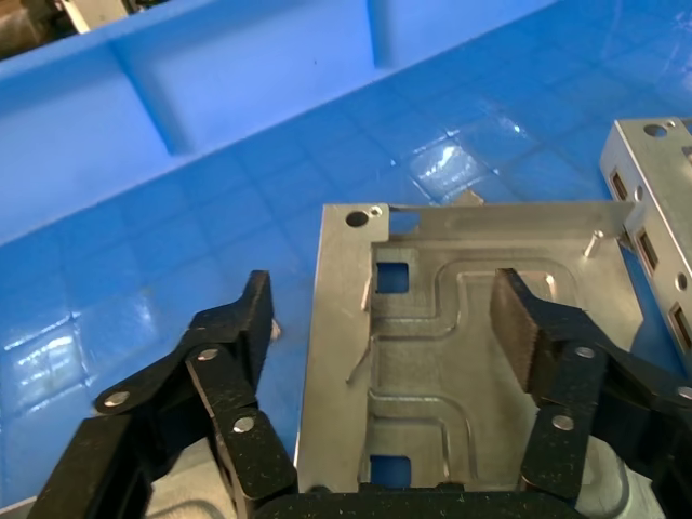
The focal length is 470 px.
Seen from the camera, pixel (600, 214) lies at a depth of twenty-two centimetres.
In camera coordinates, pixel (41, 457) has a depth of twenty-one centimetres.
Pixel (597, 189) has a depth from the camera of twenty-six centimetres.
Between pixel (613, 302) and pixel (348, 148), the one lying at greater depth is pixel (348, 148).
